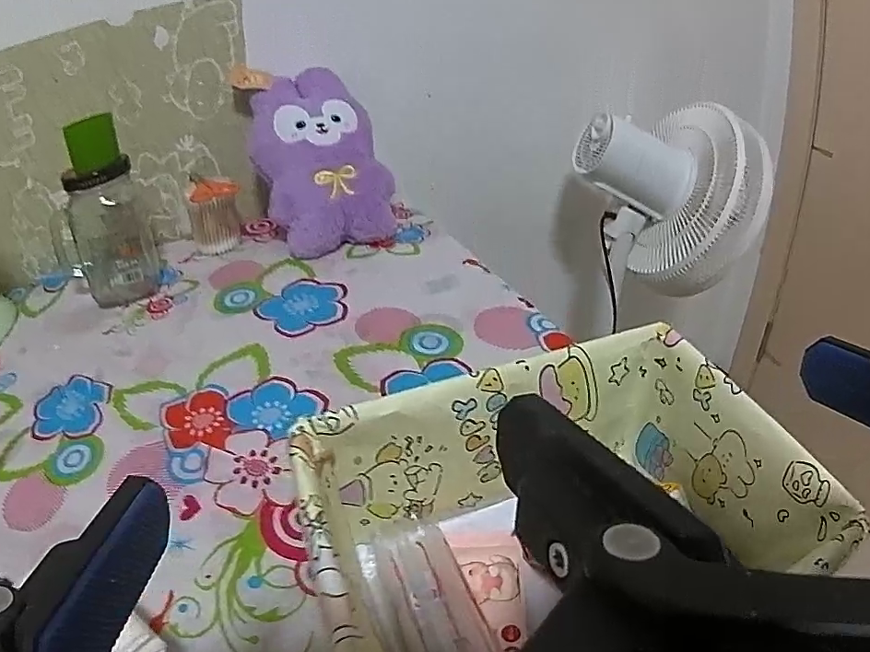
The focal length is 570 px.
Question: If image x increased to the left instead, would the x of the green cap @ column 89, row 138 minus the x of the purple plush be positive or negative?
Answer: Positive

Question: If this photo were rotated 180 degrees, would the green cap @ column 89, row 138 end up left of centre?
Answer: No

